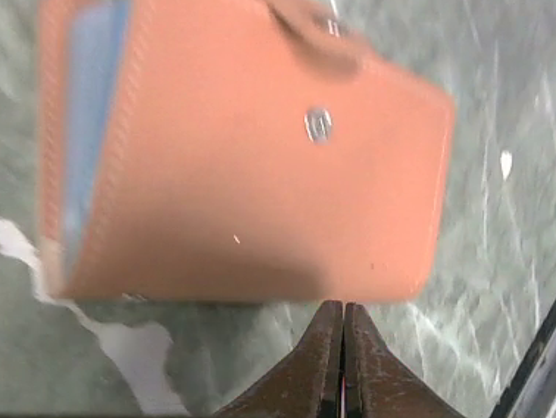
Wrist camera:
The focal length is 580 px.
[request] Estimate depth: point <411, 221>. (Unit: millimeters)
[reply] 173 mm
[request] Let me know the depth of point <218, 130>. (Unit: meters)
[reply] 0.137 m
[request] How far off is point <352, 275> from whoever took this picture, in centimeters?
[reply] 16.2 cm
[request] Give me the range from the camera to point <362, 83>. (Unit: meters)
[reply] 0.160 m
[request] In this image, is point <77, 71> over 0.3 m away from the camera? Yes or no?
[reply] no
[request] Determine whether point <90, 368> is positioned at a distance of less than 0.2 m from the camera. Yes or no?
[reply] yes
